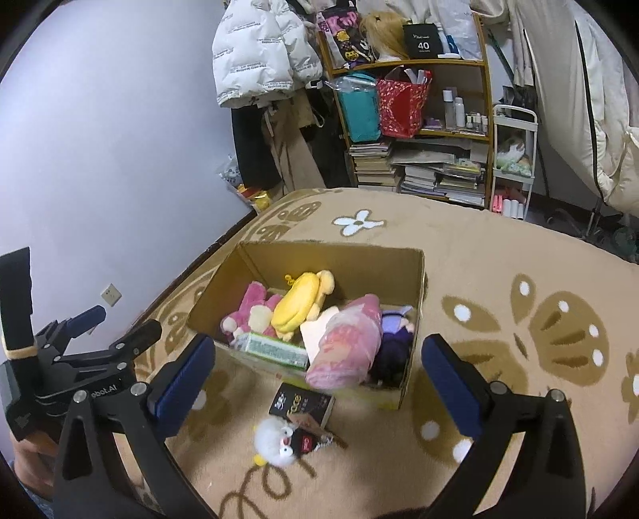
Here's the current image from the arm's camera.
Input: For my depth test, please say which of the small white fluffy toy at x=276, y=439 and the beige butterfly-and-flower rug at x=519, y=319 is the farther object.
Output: the beige butterfly-and-flower rug
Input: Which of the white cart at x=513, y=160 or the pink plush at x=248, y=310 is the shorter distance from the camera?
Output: The pink plush is the nearer one.
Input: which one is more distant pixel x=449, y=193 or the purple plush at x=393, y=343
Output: pixel x=449, y=193
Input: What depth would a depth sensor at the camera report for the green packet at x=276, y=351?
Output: It's roughly 24.3 cm from the lens.
